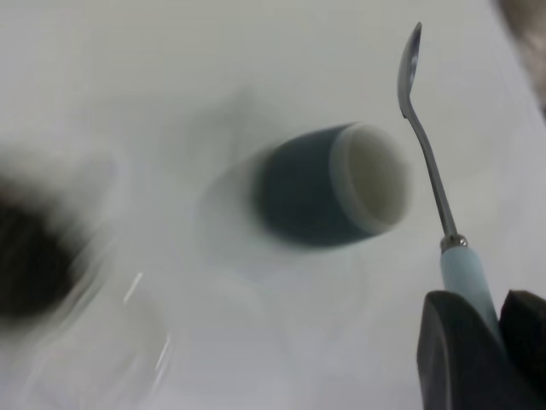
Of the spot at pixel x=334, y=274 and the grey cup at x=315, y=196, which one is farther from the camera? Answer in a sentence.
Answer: Between the grey cup at x=315, y=196 and the spot at pixel x=334, y=274, the greater distance from the camera belongs to the spot at pixel x=334, y=274.
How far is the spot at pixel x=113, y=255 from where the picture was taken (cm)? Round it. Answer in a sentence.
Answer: The spot at pixel x=113, y=255 is at a depth of 33 centimeters.
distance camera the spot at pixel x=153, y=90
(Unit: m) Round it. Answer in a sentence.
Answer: From the viewpoint of this photo, the spot at pixel x=153, y=90 is 0.37 meters away.
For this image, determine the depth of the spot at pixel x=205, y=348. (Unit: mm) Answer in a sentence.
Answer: The distance between the lens and the spot at pixel x=205, y=348 is 360 millimeters.
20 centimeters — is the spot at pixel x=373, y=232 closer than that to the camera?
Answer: no
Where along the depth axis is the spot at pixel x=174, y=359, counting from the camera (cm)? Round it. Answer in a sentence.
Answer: In this image, the depth of the spot at pixel x=174, y=359 is roughly 34 centimeters.
